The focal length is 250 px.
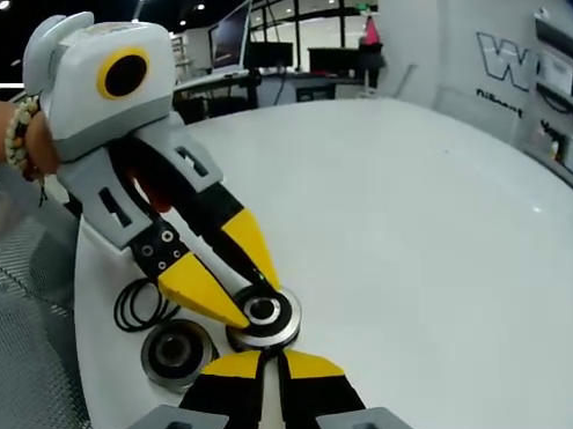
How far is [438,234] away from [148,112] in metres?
0.254

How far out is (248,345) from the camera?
0.110 metres

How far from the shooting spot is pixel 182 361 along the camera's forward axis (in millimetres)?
95

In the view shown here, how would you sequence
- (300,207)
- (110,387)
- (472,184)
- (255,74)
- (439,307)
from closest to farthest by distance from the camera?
(110,387), (439,307), (300,207), (472,184), (255,74)

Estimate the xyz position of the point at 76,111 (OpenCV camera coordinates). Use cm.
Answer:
(-9.1, -4.8, 7.1)

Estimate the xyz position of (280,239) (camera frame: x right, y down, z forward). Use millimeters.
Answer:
(-5, 21, 200)

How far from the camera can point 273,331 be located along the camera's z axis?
0.372ft

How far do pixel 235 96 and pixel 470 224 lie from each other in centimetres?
249.3

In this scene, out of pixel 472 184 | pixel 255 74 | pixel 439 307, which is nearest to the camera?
pixel 439 307

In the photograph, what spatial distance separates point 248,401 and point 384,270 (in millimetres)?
144

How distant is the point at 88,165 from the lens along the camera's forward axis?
95mm

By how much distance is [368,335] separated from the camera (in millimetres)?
129

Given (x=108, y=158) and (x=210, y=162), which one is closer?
(x=108, y=158)

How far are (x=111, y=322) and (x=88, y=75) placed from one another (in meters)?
0.154

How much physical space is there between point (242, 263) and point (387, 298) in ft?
0.328

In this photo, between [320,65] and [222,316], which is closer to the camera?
[222,316]

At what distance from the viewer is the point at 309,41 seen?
301.5cm

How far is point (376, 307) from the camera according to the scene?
14.5cm

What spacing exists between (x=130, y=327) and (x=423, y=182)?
1.158 ft

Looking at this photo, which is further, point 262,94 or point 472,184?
point 262,94

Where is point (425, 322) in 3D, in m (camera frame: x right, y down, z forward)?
(0.094, 0.069, 0.133)

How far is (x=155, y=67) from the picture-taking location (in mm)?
96

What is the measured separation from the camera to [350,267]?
0.174m
